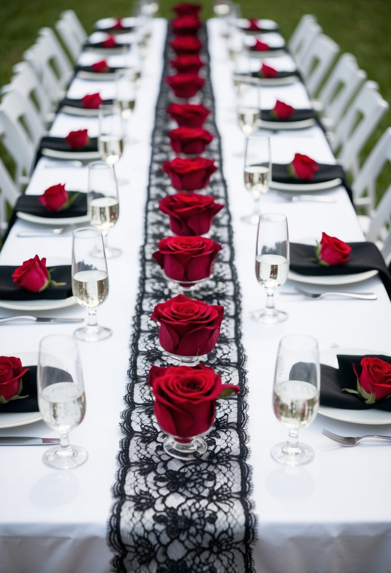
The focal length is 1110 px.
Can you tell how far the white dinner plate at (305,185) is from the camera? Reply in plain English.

Measured from the camera, the white dinner plate at (305,185) is 275 cm away.

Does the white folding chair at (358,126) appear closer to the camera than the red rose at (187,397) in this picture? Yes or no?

No

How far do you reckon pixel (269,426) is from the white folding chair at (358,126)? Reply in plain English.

A straight line from pixel (269,426) to the white folding chair at (358,126) would be 192 cm long.

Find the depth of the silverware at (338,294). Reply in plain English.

The z-distance from the camera to the silverware at (338,294) is 226 cm.

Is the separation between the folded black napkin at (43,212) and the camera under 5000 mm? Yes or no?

Yes

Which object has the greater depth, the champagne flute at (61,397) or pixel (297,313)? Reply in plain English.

Between the champagne flute at (61,397) and pixel (297,313), the object deeper in the scene is pixel (297,313).

